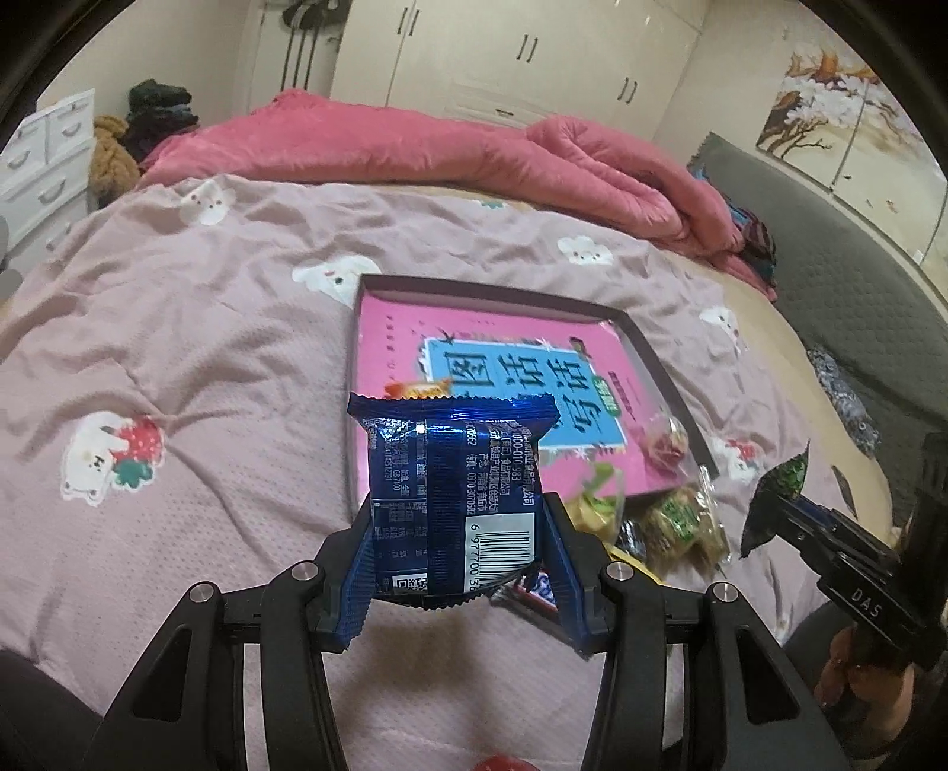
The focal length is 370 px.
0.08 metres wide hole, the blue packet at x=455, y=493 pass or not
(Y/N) Y
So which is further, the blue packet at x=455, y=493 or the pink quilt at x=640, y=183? The pink quilt
